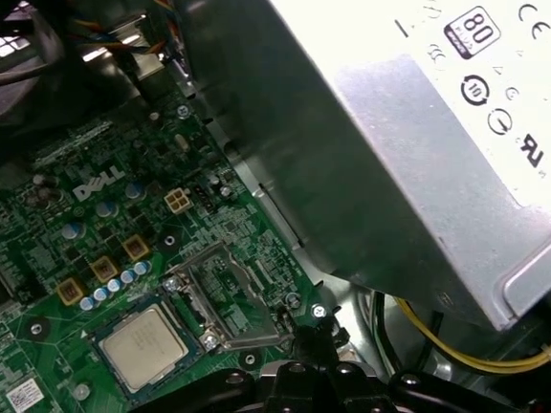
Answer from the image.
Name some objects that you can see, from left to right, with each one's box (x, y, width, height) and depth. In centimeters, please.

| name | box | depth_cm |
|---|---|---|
| silver CPU processor | [99, 304, 90, 90] | 18.5 |
| black cable | [375, 293, 28, 80] | 20.6 |
| black cable | [414, 312, 30, 59] | 22.3 |

